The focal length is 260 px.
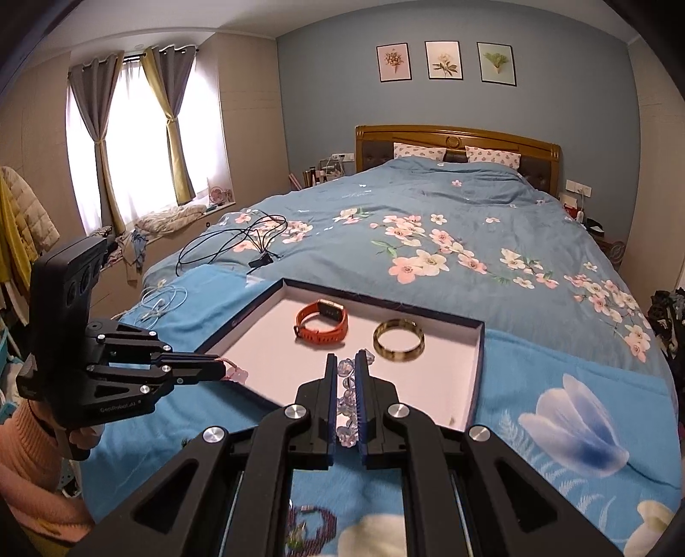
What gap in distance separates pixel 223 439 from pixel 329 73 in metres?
2.897

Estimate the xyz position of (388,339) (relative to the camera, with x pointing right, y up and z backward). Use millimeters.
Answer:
(54, -52, -314)

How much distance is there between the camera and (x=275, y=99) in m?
2.233

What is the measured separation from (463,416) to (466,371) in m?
0.060

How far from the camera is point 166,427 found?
21.4 centimetres

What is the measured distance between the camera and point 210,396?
0.255 m

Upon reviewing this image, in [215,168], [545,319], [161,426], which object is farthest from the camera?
[215,168]

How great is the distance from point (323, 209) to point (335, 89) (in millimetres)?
1864

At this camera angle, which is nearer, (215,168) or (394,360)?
(394,360)

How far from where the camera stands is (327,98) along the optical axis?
6.833ft

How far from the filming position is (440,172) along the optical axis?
1.598m

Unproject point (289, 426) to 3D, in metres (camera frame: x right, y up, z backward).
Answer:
(-0.016, -0.038, -0.070)

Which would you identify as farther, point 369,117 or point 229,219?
point 369,117

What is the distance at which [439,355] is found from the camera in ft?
0.936

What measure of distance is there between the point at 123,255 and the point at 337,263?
191.0 cm

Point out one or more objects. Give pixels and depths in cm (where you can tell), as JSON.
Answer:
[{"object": "dark blue tray", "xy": [477, 342]}, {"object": "orange watch", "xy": [322, 321], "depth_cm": 35.5}, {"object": "clear crystal bead bracelet", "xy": [345, 400]}, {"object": "brown-gold bangle", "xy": [399, 340]}, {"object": "wooden headboard", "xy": [456, 139], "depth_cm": 168.7}, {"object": "pink beaded bracelet", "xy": [235, 371]}]

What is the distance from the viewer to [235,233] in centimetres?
96.2

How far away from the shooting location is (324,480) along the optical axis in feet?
0.590
